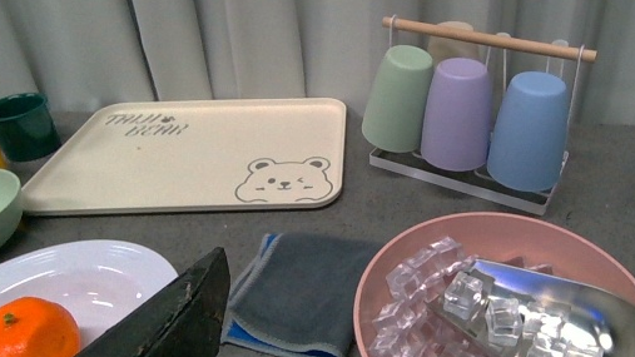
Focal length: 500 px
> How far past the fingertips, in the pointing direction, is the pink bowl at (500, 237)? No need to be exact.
Around 24 centimetres forward.
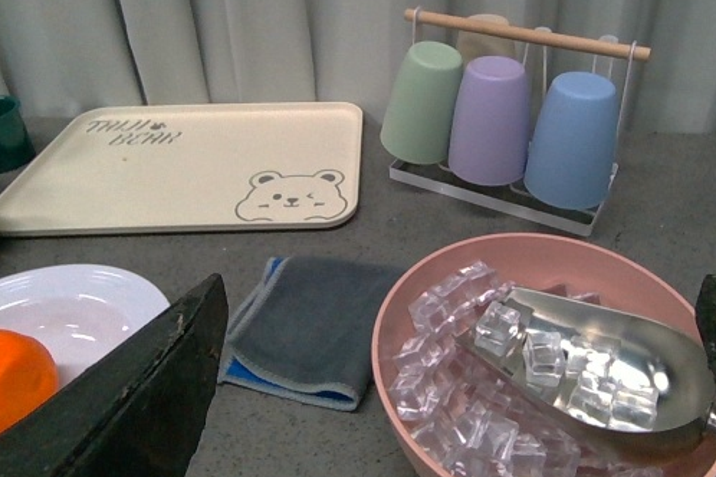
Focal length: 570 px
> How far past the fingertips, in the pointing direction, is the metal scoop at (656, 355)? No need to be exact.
Around 15 centimetres forward.
